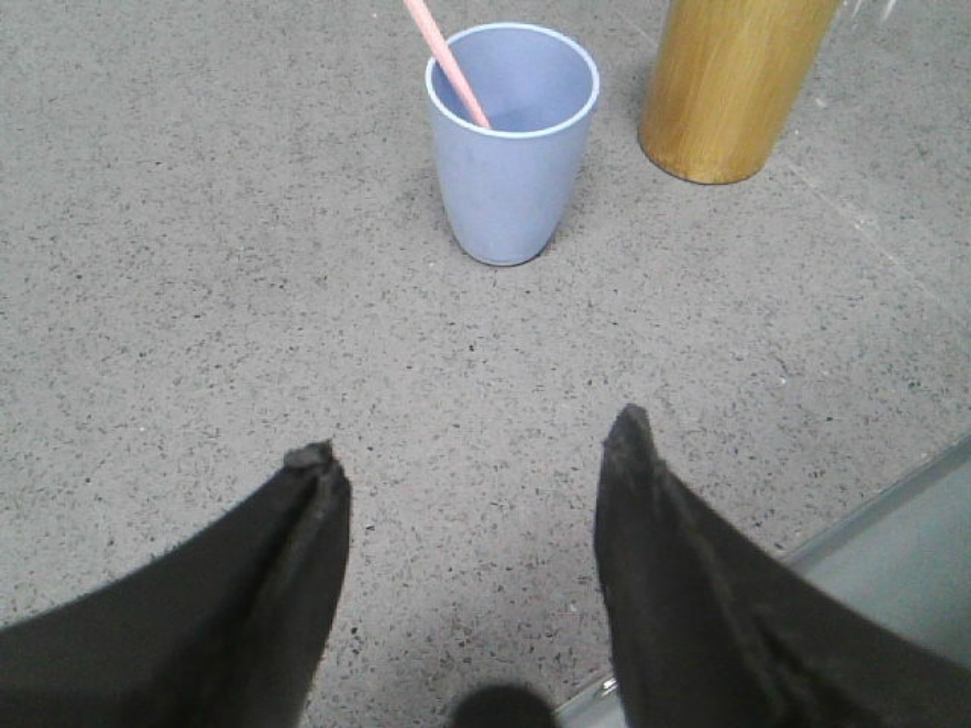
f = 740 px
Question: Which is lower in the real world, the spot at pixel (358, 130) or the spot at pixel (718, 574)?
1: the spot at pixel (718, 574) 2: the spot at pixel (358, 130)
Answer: 2: the spot at pixel (358, 130)

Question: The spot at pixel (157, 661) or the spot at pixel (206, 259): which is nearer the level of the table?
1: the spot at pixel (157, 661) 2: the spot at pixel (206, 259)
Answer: 2: the spot at pixel (206, 259)

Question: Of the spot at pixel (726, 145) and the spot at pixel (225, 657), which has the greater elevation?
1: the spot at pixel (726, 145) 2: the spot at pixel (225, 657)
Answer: 2: the spot at pixel (225, 657)

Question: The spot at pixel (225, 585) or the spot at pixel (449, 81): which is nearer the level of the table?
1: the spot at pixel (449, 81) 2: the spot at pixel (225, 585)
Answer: 1: the spot at pixel (449, 81)

